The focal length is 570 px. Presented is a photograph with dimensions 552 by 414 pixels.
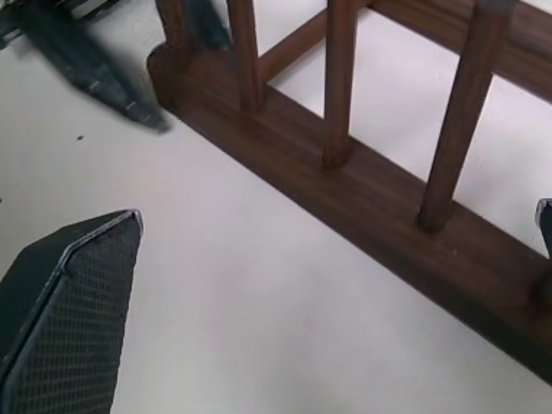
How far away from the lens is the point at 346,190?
0.198 meters

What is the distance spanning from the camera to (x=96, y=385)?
80mm

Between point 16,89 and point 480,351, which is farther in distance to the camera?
point 16,89

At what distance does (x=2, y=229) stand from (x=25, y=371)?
173 mm

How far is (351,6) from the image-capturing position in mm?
152

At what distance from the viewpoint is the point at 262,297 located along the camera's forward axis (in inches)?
7.67

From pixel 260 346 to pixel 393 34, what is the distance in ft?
0.523

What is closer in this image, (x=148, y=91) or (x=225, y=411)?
(x=225, y=411)

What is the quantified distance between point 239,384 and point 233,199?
0.070 meters

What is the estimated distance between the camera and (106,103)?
229mm

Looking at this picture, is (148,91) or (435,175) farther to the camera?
(148,91)

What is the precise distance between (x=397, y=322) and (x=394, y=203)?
39 millimetres

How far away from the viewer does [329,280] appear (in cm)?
19.7

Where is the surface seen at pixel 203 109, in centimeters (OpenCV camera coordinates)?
(-2.8, -3.8, 22.5)

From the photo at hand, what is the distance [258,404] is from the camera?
17.5 cm

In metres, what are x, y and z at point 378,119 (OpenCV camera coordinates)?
(0.043, -0.036, 0.235)

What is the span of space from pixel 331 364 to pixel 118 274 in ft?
0.346

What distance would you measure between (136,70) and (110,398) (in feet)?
0.633

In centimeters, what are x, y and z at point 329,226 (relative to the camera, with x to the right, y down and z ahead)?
(1.9, 0.7, 20.6)

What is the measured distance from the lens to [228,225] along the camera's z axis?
0.696 feet

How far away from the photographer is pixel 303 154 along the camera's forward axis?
20.8 cm
